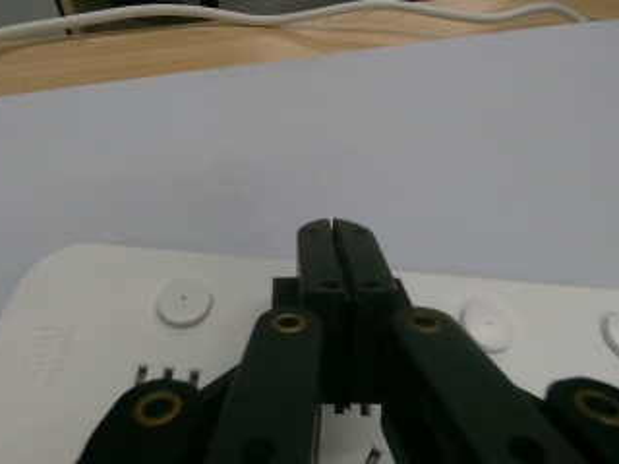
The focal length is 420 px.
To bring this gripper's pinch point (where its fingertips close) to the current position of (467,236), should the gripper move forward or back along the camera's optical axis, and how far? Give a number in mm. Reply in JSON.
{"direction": "forward", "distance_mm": 69}

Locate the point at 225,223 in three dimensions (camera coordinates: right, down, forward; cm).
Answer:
(-3.5, -0.4, 17.0)

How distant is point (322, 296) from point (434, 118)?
0.600ft

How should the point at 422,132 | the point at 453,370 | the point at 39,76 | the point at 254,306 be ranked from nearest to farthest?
the point at 453,370 → the point at 254,306 → the point at 422,132 → the point at 39,76

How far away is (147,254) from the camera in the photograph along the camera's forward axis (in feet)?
0.40

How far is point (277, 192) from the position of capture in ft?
0.61

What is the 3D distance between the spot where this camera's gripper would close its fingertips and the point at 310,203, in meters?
0.07

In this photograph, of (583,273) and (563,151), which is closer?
(583,273)

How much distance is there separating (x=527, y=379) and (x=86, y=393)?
11.0 cm

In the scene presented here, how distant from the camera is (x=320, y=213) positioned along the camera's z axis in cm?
18.0

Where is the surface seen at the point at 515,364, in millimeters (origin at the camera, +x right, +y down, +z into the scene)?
(55, 35, 114)

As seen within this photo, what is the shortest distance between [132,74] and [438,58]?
0.643 ft

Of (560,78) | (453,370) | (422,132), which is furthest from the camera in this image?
(560,78)

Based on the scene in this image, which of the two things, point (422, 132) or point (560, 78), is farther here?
point (560, 78)

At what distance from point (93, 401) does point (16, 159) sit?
0.14 m

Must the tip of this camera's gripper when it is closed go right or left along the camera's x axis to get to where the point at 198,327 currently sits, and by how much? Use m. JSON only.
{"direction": "left", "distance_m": 0.034}

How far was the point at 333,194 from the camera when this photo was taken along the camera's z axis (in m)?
0.19

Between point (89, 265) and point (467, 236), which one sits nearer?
point (89, 265)

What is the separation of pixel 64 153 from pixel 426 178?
0.17 meters

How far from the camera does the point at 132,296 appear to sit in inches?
4.39

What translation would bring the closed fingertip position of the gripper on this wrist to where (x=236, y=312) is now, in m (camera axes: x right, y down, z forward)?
(-0.024, 0.015, 0.000)

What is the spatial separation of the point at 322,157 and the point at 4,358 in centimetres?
14.8

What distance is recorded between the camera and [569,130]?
24.0 cm

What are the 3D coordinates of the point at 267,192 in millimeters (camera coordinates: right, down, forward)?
(-19, -17, 184)

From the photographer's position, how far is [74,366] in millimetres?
98

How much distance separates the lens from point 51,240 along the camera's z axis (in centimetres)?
15.4

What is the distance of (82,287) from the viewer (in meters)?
0.11
